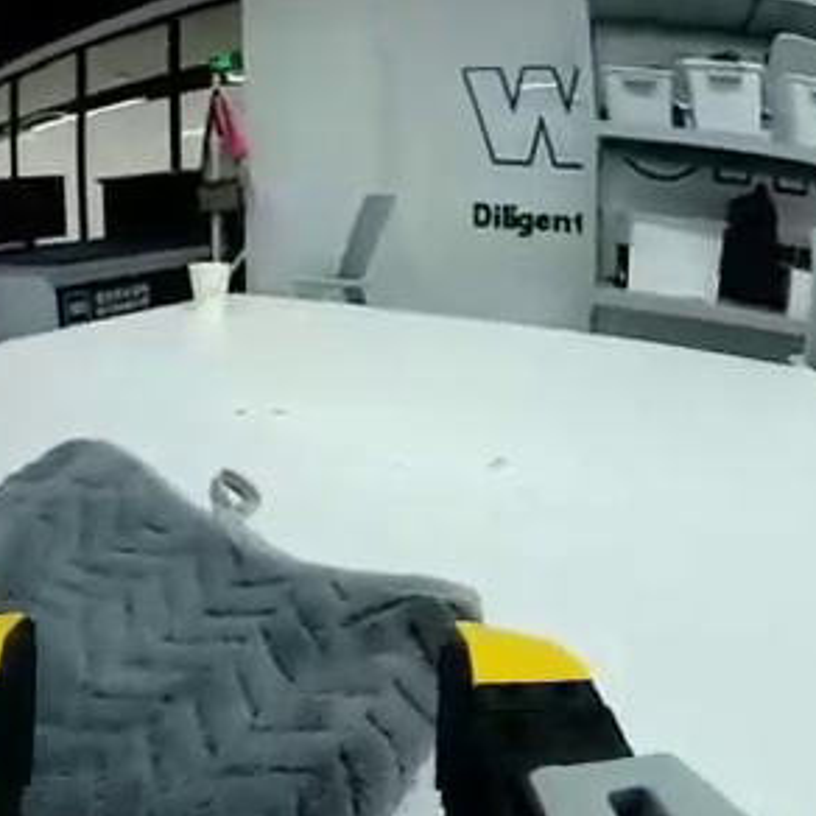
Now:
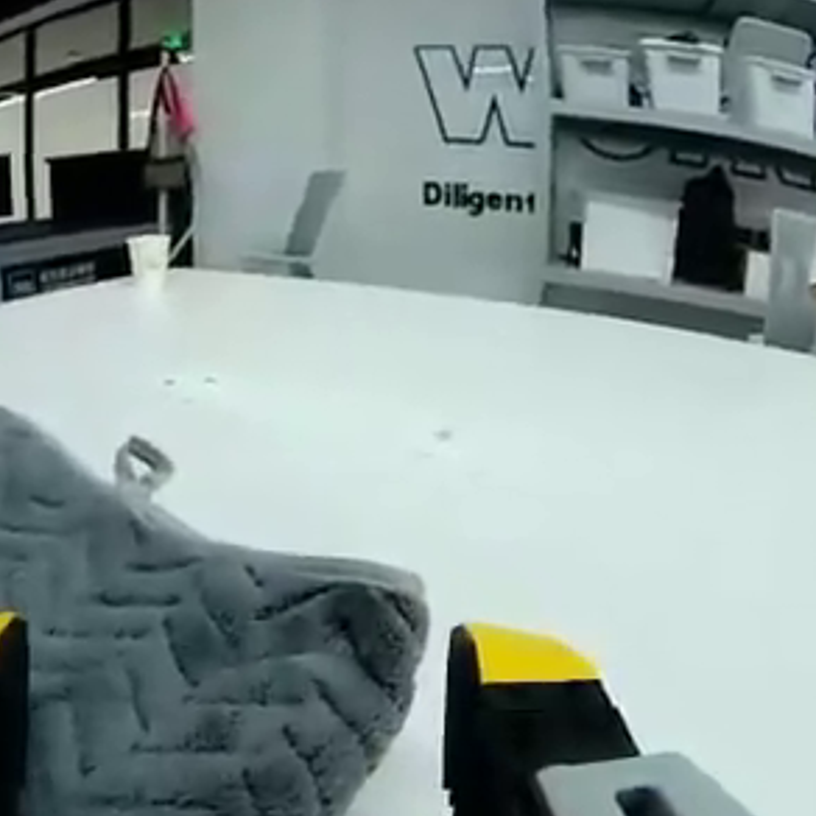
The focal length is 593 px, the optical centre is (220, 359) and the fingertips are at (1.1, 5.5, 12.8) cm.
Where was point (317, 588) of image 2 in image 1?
[392, 600]
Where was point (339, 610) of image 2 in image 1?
[410, 618]
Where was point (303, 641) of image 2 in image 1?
[381, 644]
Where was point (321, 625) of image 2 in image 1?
[395, 631]
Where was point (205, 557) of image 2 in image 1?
[296, 575]
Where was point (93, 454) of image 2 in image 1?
[188, 483]
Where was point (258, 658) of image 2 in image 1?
[344, 658]
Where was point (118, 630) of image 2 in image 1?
[225, 636]
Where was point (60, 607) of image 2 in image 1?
[175, 618]
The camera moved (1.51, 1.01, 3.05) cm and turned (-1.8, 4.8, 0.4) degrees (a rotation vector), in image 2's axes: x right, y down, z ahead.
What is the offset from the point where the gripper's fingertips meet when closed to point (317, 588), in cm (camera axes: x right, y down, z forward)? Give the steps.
In image 1: (392, 600)
Lens distortion: too large to triangulate
Estimated depth ≈ 14.8 cm
Right of the camera ≈ 2.6 cm
Down from the camera ≈ 6.1 cm
Offset = (right, down, depth) - fingertips = (2.6, 6.1, 14.8) - (1.1, 5.5, 12.8) = (1.5, 0.6, 2.0) cm
If I closed now, would that point be between the fingertips? no
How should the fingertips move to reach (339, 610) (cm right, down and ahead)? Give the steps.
In image 1: (410, 618)
Lens distortion: too large to triangulate
Estimated depth ≈ 14.0 cm
Right of the camera ≈ 3.0 cm
Down from the camera ≈ 6.4 cm
Offset = (right, down, depth) - fingertips = (3.0, 6.4, 14.0) - (1.1, 5.5, 12.8) = (1.9, 0.9, 1.2) cm
If I closed now, would that point be between the fingertips? maybe
